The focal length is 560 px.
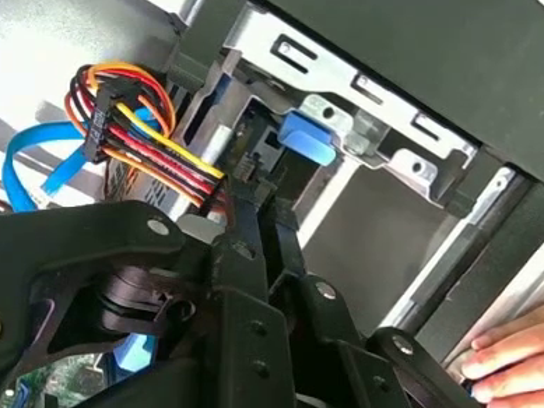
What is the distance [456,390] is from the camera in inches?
4.64

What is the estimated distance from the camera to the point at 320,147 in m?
0.163

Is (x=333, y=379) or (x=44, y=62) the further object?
(x=44, y=62)

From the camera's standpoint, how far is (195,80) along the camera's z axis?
0.449ft

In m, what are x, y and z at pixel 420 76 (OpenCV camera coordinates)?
(0.038, -0.033, 0.150)

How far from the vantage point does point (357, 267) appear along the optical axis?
9.68 inches

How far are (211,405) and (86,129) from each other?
0.108m

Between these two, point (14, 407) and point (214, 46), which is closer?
point (214, 46)

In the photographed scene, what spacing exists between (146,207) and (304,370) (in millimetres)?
47

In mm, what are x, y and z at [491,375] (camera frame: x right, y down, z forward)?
(168, 132, 434)

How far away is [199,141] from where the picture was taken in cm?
18.1

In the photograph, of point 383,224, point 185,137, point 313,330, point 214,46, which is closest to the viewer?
point 313,330

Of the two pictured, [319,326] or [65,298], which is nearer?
[65,298]

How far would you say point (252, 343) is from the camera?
0.290 feet

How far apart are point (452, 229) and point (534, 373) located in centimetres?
28.1

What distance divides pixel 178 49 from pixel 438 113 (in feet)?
0.237

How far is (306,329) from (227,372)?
4.1cm

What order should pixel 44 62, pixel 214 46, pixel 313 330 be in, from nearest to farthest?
1. pixel 313 330
2. pixel 214 46
3. pixel 44 62

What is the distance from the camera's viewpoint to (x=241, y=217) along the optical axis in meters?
0.145

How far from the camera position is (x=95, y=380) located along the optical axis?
348mm

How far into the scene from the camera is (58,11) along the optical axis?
0.902 feet

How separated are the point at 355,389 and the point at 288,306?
40 millimetres

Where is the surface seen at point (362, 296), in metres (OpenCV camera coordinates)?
(0.036, 0.038, 0.227)
